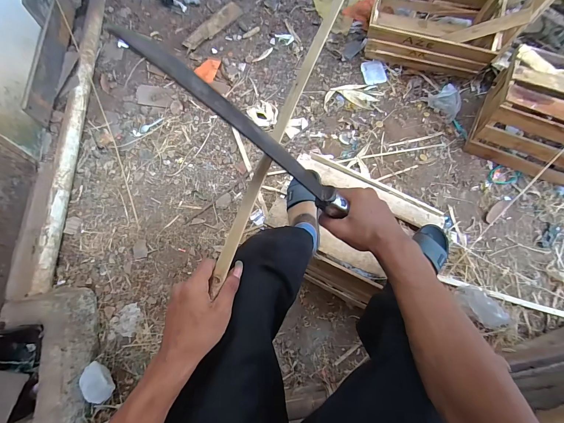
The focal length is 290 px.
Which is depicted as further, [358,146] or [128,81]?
[128,81]

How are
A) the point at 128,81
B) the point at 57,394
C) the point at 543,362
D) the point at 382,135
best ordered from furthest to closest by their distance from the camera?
the point at 128,81
the point at 382,135
the point at 57,394
the point at 543,362

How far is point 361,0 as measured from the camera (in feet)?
6.357

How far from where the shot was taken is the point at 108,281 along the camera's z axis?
129.2cm

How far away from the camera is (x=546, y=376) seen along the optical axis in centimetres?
86.6

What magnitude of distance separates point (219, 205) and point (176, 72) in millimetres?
1130

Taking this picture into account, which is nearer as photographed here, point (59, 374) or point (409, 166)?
point (59, 374)

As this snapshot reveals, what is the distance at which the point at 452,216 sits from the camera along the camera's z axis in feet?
4.519

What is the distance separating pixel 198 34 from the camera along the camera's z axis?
174.6cm

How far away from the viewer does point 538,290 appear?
4.104 feet

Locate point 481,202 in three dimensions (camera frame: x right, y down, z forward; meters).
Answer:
(0.982, -0.043, 1.410)

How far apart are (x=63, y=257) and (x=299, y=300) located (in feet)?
3.621

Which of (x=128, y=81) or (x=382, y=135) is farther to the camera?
(x=128, y=81)

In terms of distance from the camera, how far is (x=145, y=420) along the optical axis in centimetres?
27.6

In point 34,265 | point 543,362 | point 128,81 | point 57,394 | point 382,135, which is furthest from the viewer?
point 128,81

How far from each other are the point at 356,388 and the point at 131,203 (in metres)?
1.353

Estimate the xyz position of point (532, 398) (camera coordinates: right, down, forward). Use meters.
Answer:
(0.792, 0.592, 0.907)

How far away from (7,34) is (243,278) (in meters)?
1.798

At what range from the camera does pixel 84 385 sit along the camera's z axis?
104.3cm

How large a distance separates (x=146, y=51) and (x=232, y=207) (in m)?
1.126

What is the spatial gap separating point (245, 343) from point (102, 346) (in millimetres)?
1159

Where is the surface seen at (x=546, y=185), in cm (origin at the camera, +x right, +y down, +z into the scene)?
(132.1, -13.2, 143.3)

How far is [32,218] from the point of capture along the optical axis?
1.298m
